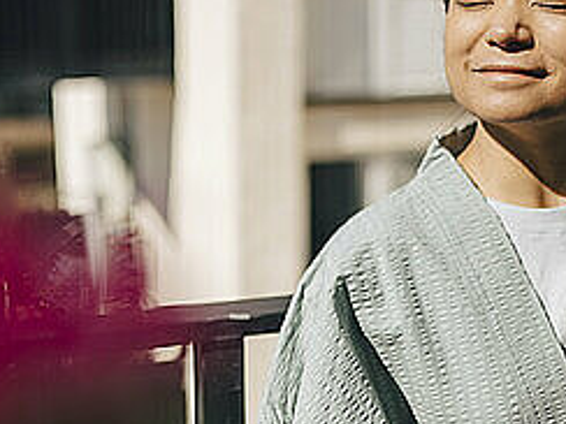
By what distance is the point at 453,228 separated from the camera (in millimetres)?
1090

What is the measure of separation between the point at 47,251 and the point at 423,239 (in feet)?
2.57

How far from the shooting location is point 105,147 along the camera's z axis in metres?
9.03

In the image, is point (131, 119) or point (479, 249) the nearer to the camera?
point (479, 249)

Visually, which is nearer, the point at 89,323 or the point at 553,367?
the point at 89,323

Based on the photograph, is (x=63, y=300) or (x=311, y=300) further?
(x=311, y=300)

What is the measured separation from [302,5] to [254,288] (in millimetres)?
1312

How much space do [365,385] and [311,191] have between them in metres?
5.28

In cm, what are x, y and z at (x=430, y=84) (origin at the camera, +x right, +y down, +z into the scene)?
(70, -60, 631)

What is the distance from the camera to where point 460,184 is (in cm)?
112

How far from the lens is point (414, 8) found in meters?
6.21

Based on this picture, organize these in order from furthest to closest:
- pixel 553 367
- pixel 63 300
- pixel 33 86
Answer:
1. pixel 33 86
2. pixel 553 367
3. pixel 63 300

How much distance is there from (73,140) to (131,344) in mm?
9653

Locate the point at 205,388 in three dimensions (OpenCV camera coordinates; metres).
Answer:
(-0.07, 0.16, 1.20)

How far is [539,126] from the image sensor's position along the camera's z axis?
1108 mm

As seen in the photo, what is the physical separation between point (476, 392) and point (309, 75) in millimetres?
5185

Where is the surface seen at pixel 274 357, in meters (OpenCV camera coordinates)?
(-0.01, 0.12, 1.13)

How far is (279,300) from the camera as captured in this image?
130cm

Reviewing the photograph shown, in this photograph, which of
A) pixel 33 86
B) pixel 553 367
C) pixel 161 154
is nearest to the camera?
pixel 553 367

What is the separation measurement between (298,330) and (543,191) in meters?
0.25

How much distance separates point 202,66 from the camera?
6.40 m

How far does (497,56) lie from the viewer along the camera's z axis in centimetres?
107

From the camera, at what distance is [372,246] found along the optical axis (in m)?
1.07
